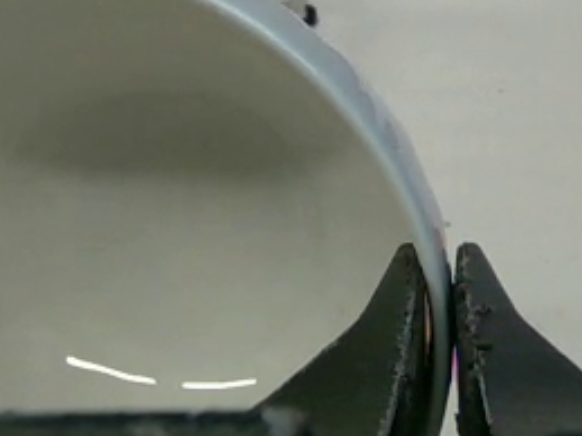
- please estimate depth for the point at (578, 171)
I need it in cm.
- 53.4 cm
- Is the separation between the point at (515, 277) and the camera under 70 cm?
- Yes
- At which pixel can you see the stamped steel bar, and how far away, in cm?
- This photo doesn't show any stamped steel bar.
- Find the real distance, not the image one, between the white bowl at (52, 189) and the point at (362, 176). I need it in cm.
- 6.1 cm
